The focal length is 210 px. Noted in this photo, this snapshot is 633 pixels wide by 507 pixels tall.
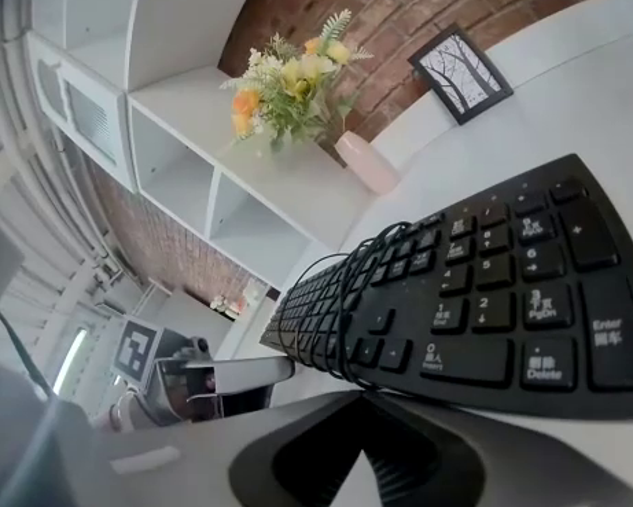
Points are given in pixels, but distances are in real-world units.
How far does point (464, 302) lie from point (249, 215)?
614 mm

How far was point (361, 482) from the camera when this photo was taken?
0.292 feet

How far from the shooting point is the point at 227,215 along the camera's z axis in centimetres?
55.3

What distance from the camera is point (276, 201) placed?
35.0 centimetres

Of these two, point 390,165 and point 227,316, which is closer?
point 390,165

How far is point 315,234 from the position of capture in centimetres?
36.2

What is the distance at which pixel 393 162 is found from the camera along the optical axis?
412 mm

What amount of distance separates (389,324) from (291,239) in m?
0.563

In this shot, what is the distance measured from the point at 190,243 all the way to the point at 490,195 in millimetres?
1564

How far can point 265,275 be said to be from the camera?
572mm

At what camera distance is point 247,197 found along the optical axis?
621 millimetres

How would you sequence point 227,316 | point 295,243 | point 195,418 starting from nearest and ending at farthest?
point 195,418 → point 295,243 → point 227,316

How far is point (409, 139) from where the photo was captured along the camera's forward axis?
0.370 m

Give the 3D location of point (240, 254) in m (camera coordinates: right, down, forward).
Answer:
(-0.200, 0.001, 0.561)

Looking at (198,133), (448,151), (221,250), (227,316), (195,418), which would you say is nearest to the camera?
(195,418)

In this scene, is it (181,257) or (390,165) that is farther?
(181,257)

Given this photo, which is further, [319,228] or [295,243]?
[295,243]

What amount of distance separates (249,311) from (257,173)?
1.022 m

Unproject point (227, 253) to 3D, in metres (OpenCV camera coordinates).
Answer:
(-0.231, -0.004, 0.546)

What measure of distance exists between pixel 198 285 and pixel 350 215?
2017 mm

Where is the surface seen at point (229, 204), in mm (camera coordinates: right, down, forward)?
(-210, -121, 512)

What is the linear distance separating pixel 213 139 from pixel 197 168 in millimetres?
316

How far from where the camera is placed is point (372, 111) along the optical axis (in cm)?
44.0
